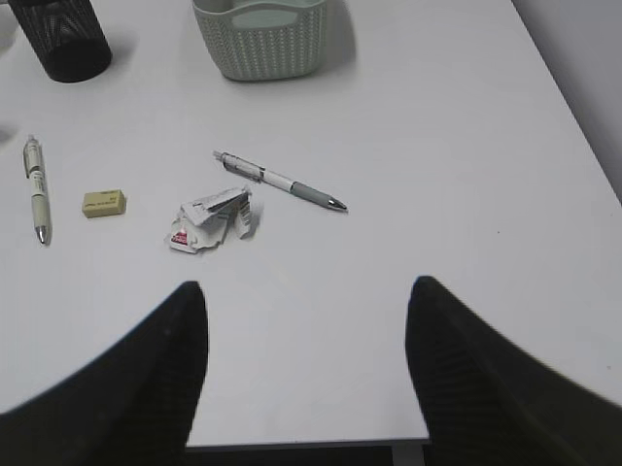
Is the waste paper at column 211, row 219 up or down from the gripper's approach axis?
Down.
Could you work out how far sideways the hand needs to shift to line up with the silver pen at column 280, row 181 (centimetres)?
2.0 cm left.
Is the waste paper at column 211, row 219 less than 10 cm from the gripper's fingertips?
no
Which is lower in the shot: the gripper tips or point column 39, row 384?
Point column 39, row 384.
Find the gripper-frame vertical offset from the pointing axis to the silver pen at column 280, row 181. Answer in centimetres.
7.9 cm down.
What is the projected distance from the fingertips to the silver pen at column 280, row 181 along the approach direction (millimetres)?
Roughly 313 mm.
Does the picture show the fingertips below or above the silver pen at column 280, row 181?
Below.
